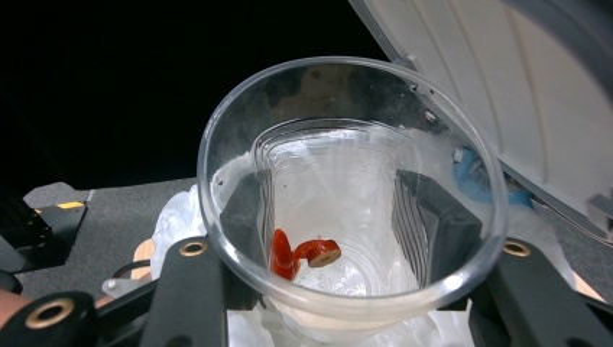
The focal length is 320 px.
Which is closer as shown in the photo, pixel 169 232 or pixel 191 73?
pixel 169 232

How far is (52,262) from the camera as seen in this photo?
3.871ft

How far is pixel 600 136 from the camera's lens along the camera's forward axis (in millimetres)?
111

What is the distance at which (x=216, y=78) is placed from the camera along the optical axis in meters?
0.821

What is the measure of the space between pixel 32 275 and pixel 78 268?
0.162 meters

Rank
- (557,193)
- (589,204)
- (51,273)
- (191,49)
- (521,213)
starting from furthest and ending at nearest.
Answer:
1. (51,273)
2. (191,49)
3. (521,213)
4. (557,193)
5. (589,204)

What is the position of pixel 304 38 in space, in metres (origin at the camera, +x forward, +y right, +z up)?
(0.741, -0.004, 0.319)

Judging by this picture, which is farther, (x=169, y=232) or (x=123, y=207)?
(x=123, y=207)

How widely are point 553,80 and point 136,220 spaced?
147.7cm

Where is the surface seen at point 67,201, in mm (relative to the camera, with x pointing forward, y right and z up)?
(1413, -1082, -130)

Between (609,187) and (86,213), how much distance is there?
1655mm

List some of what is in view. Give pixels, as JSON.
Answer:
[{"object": "clear plastic cup", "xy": [347, 195]}]

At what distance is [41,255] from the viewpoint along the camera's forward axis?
1.200m

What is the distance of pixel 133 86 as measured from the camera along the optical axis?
83.4 centimetres

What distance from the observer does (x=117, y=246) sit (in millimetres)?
1229

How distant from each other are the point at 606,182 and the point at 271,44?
72.7cm

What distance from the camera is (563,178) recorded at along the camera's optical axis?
154 mm

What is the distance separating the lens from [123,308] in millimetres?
64
